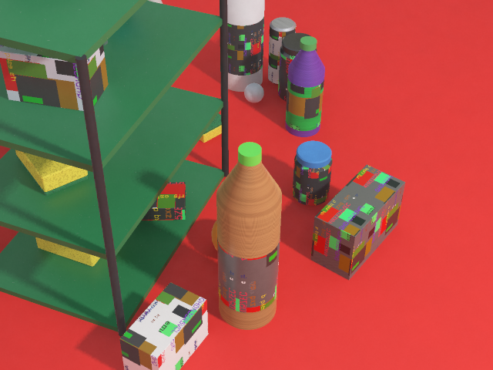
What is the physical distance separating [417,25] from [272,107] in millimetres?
471

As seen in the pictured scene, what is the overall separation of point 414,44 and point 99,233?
3.200ft

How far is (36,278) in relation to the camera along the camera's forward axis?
1252mm

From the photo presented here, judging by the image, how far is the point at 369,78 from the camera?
1692 millimetres

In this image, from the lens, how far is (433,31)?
6.026 feet

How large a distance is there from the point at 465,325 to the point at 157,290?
0.473m

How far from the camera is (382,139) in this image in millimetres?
1536

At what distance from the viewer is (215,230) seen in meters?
1.271

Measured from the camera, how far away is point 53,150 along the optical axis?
0.994 meters

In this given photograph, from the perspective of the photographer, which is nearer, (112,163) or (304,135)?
(112,163)

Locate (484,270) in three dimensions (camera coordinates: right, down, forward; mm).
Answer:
(382, 138, 1286)

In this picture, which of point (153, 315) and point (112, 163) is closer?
point (153, 315)

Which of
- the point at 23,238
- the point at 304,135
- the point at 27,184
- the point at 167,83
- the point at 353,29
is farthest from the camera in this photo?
the point at 353,29

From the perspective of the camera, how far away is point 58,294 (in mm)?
1228

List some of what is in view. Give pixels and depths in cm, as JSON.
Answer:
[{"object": "box", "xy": [357, 221], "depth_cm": 122.7}]

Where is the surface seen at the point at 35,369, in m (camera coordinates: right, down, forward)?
(-0.299, 0.262, 1.138)

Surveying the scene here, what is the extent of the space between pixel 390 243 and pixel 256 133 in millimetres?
365

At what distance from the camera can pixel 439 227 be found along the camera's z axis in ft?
4.459
